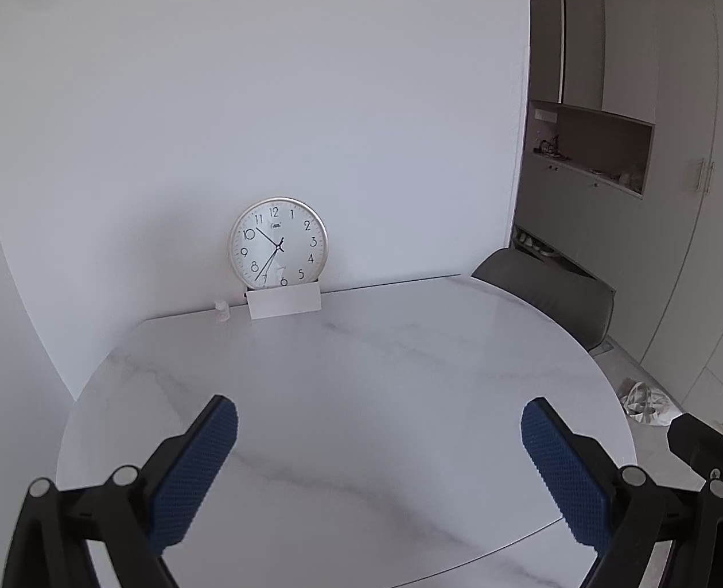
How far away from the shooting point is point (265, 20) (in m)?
0.627

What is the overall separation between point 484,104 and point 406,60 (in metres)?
0.266

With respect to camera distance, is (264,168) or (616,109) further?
(616,109)

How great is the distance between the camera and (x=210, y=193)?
81.5 centimetres

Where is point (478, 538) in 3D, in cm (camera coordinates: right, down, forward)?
(17.0, 36.5, 41.6)

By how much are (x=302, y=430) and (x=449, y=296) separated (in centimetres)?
59.6

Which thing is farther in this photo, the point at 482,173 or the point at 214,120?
the point at 482,173

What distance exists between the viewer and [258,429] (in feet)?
2.002

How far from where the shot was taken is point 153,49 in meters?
0.581

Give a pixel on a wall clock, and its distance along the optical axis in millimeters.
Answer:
(278,244), 899 millimeters

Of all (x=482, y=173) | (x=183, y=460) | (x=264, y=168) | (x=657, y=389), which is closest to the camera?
(x=183, y=460)

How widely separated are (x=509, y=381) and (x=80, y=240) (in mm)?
1157

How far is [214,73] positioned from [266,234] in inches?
17.33

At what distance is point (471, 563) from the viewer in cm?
38.0

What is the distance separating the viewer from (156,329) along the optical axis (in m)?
0.884

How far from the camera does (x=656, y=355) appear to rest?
1.540 m

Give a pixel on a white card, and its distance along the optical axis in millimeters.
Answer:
[285,300], 917 millimeters

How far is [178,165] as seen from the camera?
2.476 feet

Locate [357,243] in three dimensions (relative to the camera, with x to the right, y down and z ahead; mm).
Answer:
(-11, -143, 993)
